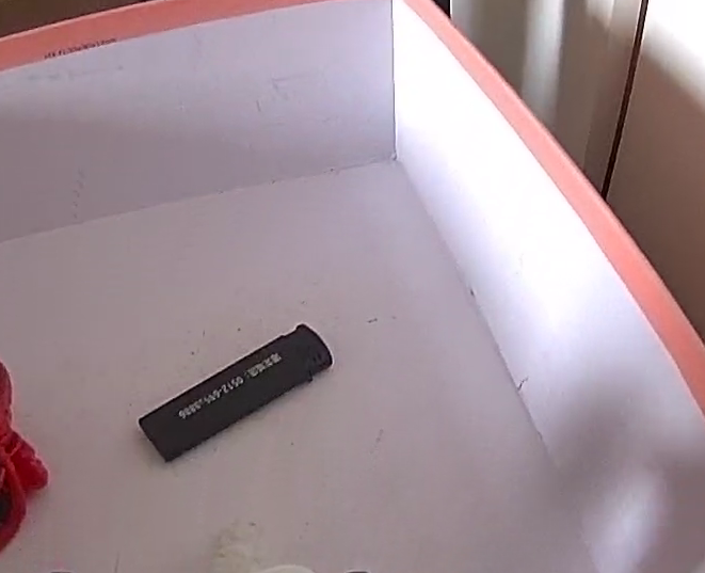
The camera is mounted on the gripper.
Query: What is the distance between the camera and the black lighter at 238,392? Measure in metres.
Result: 0.30 metres.
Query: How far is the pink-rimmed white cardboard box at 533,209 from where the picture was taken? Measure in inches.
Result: 10 inches.
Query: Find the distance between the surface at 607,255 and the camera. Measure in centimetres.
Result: 22 centimetres.
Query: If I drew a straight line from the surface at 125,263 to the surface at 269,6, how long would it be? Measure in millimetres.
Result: 139 millimetres.
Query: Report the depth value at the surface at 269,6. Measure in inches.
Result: 13 inches.
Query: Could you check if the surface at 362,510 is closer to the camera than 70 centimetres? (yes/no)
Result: Yes.
